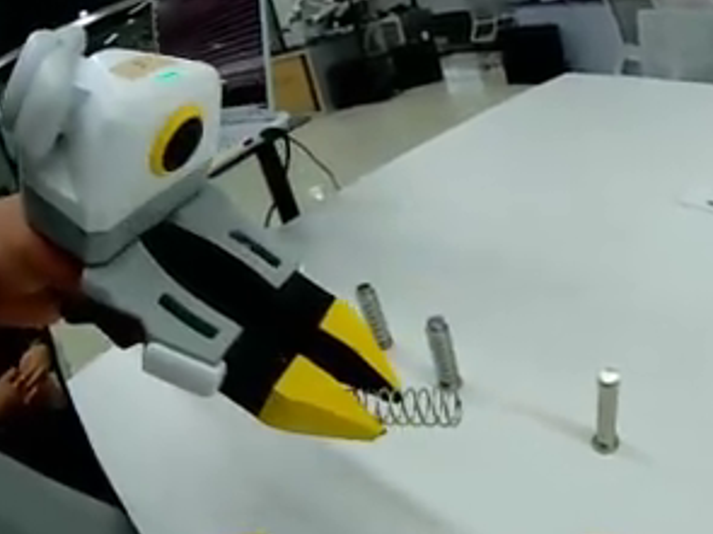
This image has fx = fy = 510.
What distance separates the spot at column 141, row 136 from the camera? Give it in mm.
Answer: 156 mm
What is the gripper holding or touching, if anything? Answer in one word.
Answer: Spring
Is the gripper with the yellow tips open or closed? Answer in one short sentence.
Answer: It is mostly closed, with a small gap between its tips.
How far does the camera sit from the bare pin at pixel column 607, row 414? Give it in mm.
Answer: 248 mm
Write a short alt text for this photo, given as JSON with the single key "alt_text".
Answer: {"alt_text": "A hand-held gripper with yellow tips at a coil spring above a white table with three upright metal pins"}
